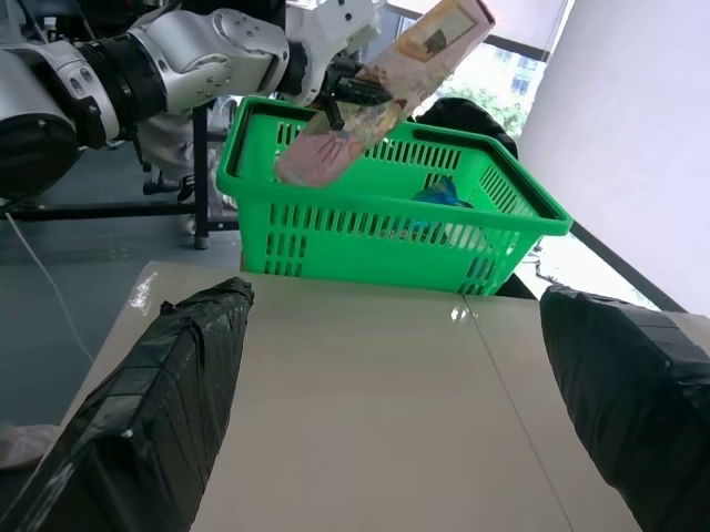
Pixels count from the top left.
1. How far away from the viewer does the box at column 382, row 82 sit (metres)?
About 0.439 m.
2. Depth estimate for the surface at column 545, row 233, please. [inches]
About 19.2 in.
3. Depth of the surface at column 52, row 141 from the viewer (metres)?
About 0.256 m.
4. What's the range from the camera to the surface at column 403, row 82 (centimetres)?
About 44.2 cm.
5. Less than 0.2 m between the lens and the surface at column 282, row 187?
No.
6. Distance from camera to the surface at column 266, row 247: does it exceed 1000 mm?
No.
